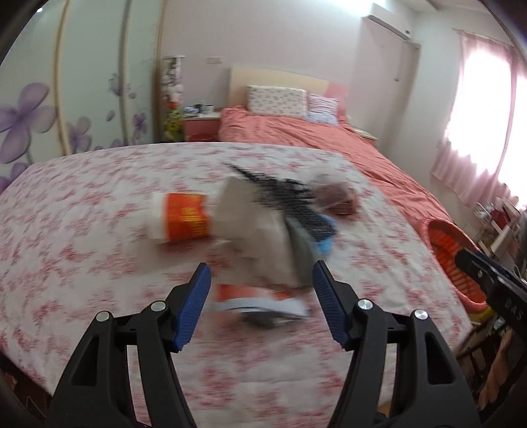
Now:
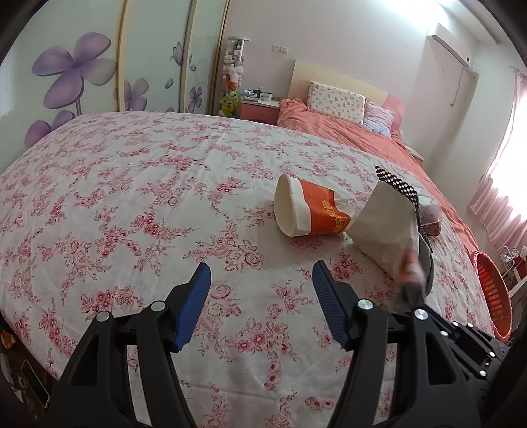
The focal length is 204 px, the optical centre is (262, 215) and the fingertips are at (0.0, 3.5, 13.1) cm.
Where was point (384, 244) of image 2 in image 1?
[243, 238]
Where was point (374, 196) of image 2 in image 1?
[226, 193]
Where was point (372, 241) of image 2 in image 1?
[235, 237]
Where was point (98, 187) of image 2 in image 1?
[41, 230]
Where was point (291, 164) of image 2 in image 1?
[185, 178]
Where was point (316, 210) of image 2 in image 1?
[173, 218]
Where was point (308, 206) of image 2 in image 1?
[166, 216]
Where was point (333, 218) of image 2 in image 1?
[186, 222]
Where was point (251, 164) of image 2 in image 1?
[149, 186]
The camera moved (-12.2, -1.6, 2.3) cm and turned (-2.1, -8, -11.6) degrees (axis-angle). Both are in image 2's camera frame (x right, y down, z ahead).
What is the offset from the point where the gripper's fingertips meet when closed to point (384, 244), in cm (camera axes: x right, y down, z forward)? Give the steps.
In image 1: (243, 238)
Lens distortion: too large to triangulate
Depth ~ 18.0 cm
Right of the camera ~ 12.6 cm
Down from the camera ~ 3.0 cm
From the fingertips = (right, down, depth) - fingertips = (12.6, 3.0, 18.0) - (0.0, 3.5, 13.1) = (12.6, -0.5, 4.9) cm
Between the fingers? no
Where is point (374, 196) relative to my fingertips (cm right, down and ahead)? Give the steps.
In image 1: (226, 193)
Lens distortion: too large to triangulate
Depth ~ 19.0 cm
Right of the camera ~ 11.8 cm
Down from the camera ~ -2.0 cm
From the fingertips = (right, down, depth) - fingertips = (11.8, -2.0, 19.0) - (0.0, 3.5, 13.1) = (11.8, -5.5, 5.9) cm
Between the fingers? no
